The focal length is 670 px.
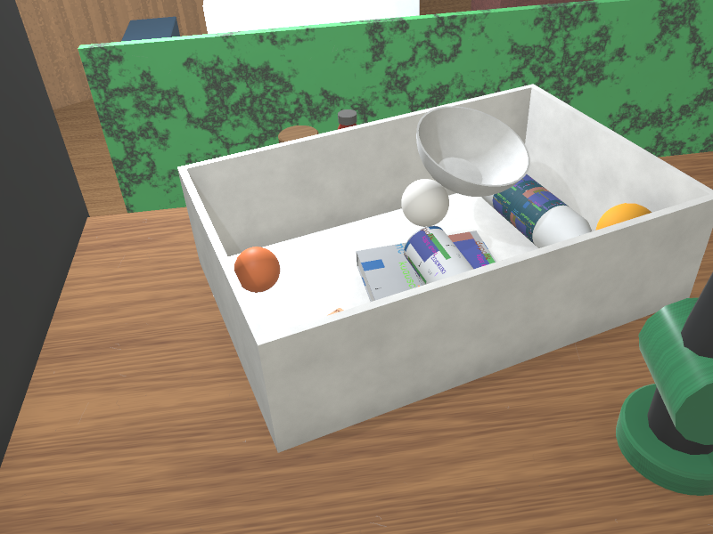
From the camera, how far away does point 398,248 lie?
1012mm

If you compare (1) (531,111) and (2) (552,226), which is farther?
(1) (531,111)

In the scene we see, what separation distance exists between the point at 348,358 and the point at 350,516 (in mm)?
163

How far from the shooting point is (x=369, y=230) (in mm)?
1103

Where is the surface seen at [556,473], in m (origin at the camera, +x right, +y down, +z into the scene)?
(0.216, 0.223, 0.729)

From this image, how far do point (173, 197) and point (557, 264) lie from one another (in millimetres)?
996

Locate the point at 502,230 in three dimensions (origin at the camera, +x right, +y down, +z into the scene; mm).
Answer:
(235, -60, 1087)

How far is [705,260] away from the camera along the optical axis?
1.007 m

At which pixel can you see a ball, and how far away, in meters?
(425, 202), 0.911 meters

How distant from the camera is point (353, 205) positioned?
1.106 metres

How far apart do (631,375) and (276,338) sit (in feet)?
1.493

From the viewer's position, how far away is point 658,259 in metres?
0.854

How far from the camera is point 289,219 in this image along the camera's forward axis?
3.514ft

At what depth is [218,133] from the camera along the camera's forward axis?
1.442 meters

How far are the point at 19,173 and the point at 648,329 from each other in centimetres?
81.1

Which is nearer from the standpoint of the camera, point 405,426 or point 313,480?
point 313,480

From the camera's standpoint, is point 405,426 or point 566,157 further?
point 566,157

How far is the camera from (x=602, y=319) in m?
0.879

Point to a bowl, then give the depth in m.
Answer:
(471, 151), 1.014 m
